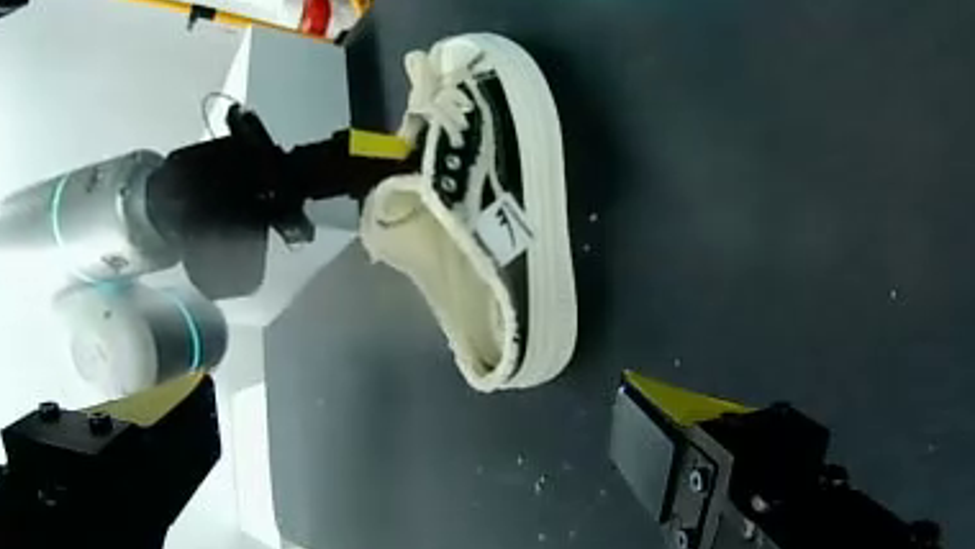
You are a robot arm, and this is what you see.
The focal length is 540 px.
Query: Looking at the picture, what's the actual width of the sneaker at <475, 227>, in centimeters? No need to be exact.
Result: 13
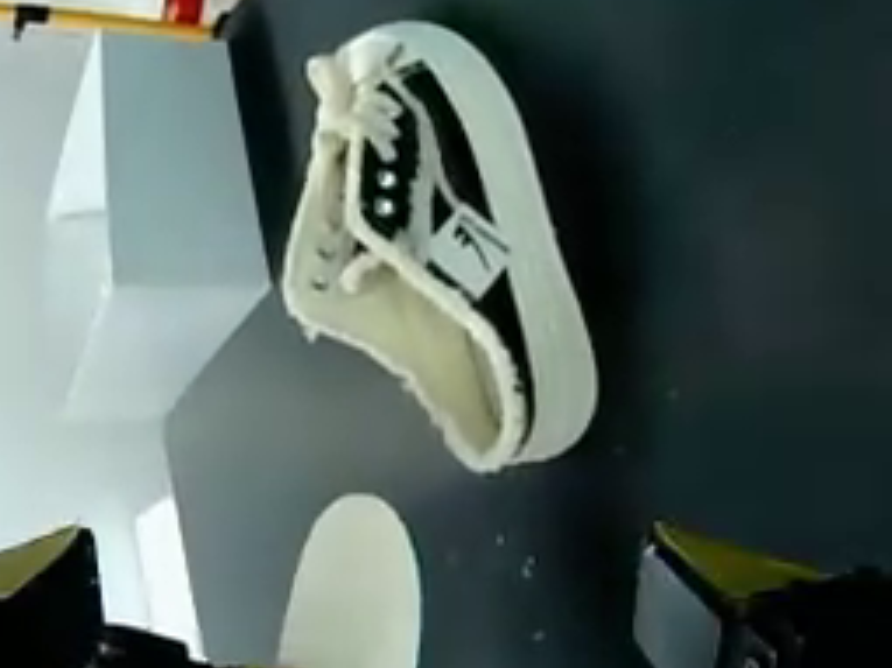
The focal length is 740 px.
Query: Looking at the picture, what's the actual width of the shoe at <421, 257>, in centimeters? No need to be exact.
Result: 14
